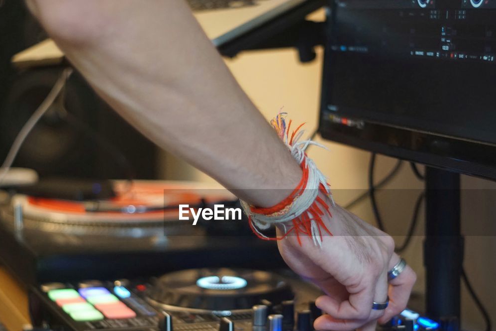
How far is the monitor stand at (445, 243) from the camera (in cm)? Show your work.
Edges: (442, 169), (442, 318)
True span ≈ 15.8 cm
Apparent span = 318 − 169 = 149 px
Focal length ≈ 1420 px
Distance = focal length × true span / apparent span = 1420 × 15.8 / 149 = 150.6 cm
